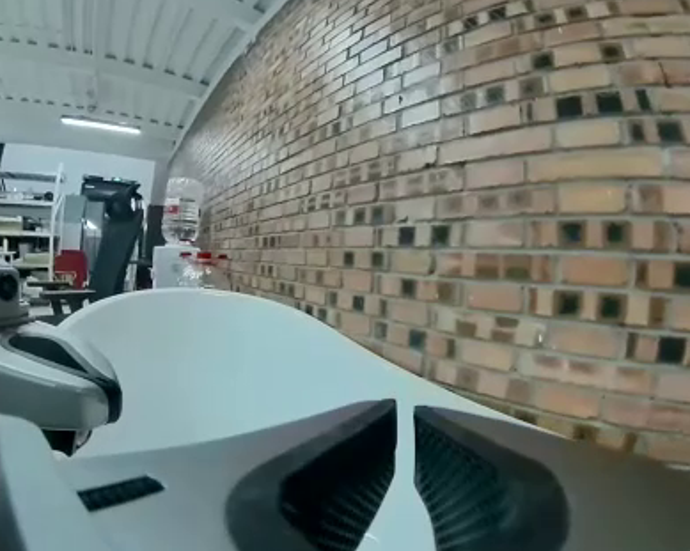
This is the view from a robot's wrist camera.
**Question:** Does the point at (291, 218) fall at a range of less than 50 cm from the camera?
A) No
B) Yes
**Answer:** A

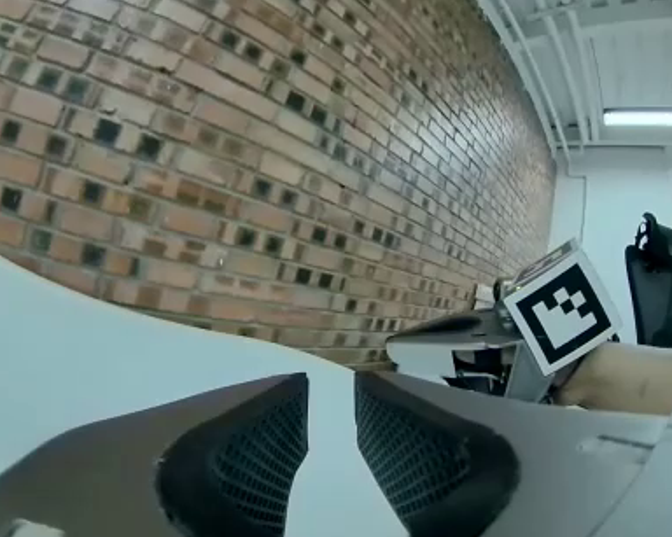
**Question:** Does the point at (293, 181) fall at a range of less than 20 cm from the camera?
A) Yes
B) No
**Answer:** B

